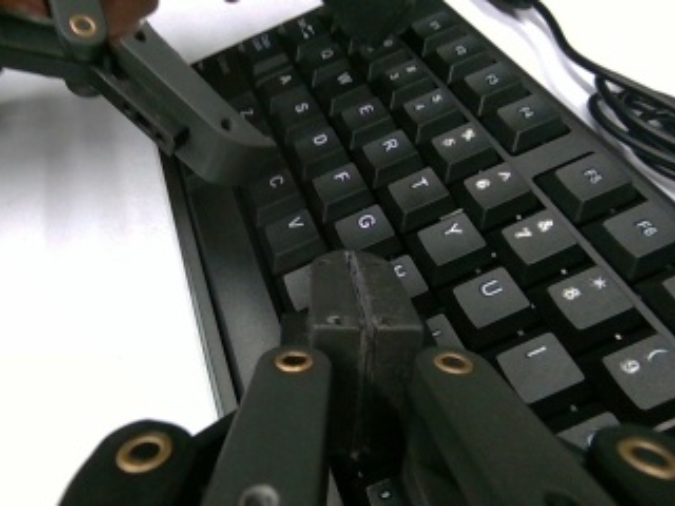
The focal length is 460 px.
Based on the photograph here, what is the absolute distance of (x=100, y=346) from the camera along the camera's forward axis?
0.479 ft

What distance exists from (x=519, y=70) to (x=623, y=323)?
0.305ft

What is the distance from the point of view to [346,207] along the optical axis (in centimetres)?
13.9

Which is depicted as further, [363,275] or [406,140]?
[406,140]

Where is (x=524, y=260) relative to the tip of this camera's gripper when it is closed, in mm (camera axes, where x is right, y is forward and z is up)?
(46, 5, 5)

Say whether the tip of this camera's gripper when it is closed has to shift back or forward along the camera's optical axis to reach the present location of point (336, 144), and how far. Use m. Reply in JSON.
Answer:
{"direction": "forward", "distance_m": 0.039}

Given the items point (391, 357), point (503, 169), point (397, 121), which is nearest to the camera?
point (391, 357)

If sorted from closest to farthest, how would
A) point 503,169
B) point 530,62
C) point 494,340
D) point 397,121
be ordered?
point 494,340 → point 503,169 → point 397,121 → point 530,62

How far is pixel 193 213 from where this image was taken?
5.97 inches

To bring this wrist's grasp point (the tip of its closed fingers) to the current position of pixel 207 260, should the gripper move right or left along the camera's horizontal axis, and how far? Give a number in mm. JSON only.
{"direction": "left", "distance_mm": 40}

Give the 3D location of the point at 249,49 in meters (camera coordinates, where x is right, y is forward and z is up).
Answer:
(-0.037, 0.191, 0.086)

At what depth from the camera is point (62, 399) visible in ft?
0.453

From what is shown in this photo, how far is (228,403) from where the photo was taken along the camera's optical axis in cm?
10.4

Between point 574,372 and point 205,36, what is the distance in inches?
8.73

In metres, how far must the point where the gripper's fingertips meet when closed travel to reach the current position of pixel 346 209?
0.033

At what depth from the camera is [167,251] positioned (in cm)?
16.3

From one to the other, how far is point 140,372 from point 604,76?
0.181m

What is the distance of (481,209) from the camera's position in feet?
0.422

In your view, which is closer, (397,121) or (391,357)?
(391,357)

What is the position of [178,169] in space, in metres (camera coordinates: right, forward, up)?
(-0.059, 0.166, 0.031)

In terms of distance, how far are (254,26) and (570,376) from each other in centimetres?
21.0

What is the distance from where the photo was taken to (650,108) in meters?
0.158

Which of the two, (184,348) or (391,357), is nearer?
(391,357)

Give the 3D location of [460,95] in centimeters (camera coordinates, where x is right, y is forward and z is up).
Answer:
(4.1, 15.8, 5.3)

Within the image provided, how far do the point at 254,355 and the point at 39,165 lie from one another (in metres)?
0.158

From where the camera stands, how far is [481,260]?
12.3cm
